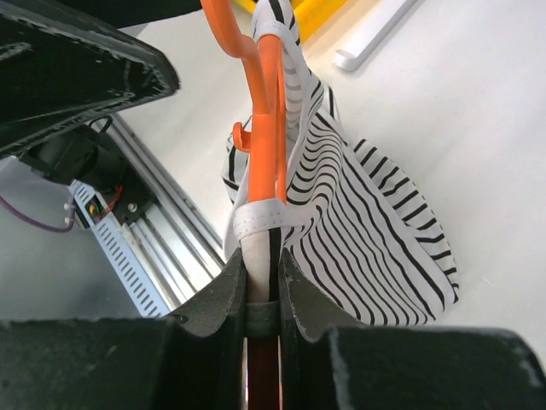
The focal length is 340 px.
How far do you reckon the point at column 495, row 34 is from the point at column 490, row 37 (inches)? Leave out the unit.
0.2
which of the point at column 471, row 143 and the point at column 130, row 278 does the camera see from farther away
point at column 130, row 278
Work out how much farther the point at column 40, row 248 lies from the camera than the point at column 490, row 37 does. Measure in inches. Leave out the unit.
6.7
Looking at this photo, would you say the point at column 87, row 51 is nearer to the camera than the point at column 206, row 55?
yes
How far off is the point at column 495, row 34 from whoever took this picture (inches)? Leave out the unit.
15.8
Roughly how far is the point at column 87, row 51 from the point at column 471, row 143 in the actual scene (inches)? Leave out the unit.
15.6
